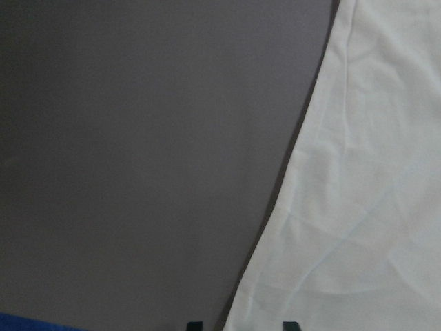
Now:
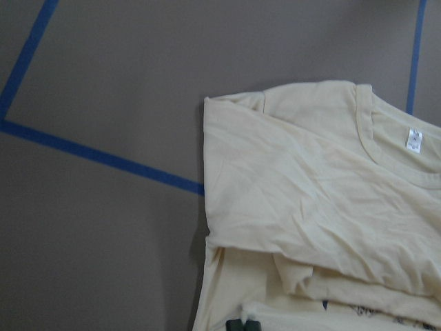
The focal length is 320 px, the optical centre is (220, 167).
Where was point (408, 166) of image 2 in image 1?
out of view
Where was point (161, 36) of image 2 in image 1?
out of view
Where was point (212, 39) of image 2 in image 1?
out of view
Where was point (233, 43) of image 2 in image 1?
out of view
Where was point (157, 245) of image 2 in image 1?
out of view
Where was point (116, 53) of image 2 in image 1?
out of view
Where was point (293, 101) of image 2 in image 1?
out of view
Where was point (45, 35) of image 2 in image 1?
out of view
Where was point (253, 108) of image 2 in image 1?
out of view
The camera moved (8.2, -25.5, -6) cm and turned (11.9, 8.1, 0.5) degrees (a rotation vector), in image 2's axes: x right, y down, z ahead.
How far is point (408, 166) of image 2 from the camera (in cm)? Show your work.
In image 1: out of view, so can't triangulate
Depth ≈ 36.7 cm
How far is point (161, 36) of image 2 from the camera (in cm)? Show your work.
In image 1: out of view, so can't triangulate
Depth ≈ 31.1 cm
